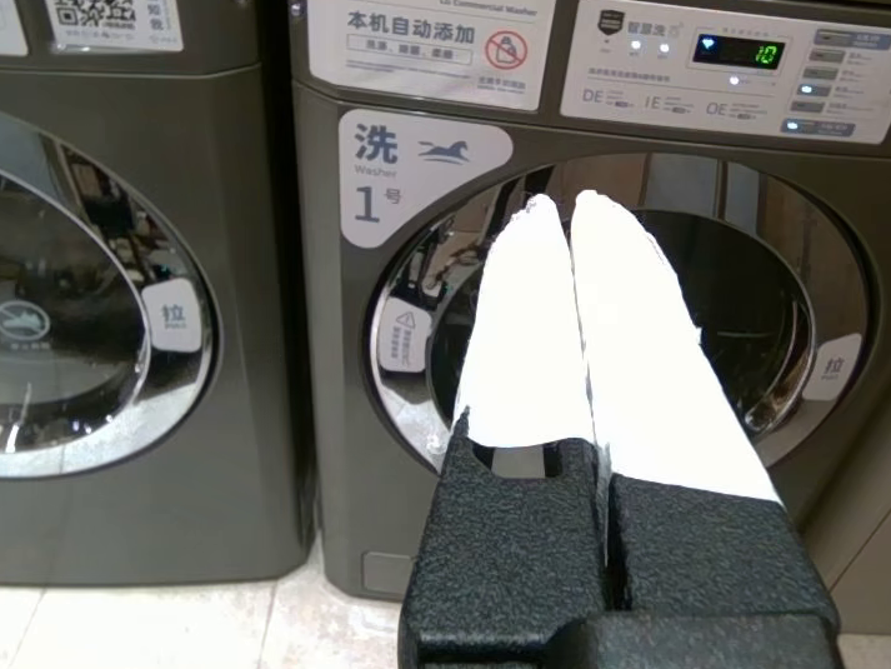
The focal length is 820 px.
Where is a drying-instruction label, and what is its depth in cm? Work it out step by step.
Pixel: (416, 33)
Edge pixels: (307, 17), (546, 53)
Size in the image = sqrt((546 - 307)^2 + (53 - 17)^2) = 242 px
Actual size: about 18.8 cm
Depth = focal length * actual size / size in the image = 820 * 18.8 / 242 = 63.7 cm
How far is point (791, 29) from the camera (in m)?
0.624
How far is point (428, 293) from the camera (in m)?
0.809
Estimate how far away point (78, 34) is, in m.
0.646
